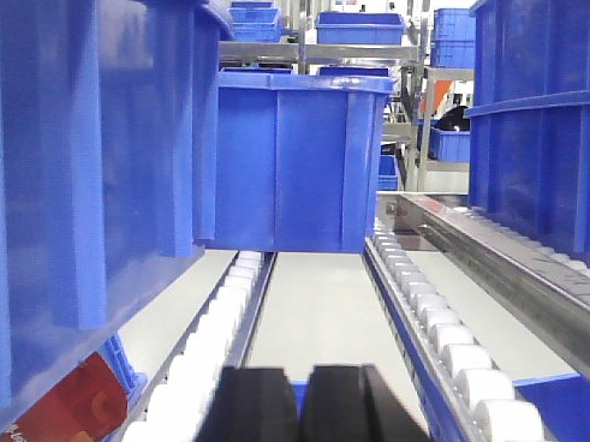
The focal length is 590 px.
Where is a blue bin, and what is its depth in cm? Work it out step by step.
Location: (299, 137)
Edges: (296, 250), (306, 76)
Size in pixels = sqrt((306 - 296)^2 + (250 - 76)^2) = 174 px
Physical size: about 17.1 cm
Depth = focal length * physical size / size in pixels = 590 * 17.1 / 174 = 58.0 cm
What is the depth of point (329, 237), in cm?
60.5
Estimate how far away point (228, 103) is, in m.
0.565
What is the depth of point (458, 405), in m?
0.319
